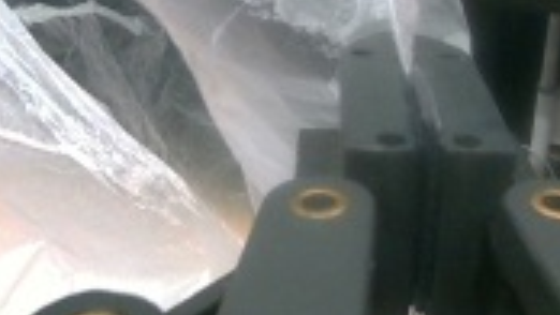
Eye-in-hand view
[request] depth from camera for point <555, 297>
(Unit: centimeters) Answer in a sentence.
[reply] The estimated depth of point <555, 297> from the camera is 6.0 centimeters.
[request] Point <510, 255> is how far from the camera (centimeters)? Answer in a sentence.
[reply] As far as I can tell, point <510, 255> is 7.0 centimeters from the camera.
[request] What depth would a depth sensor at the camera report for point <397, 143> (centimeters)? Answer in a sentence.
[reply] As far as I can tell, point <397, 143> is 8.5 centimeters from the camera.
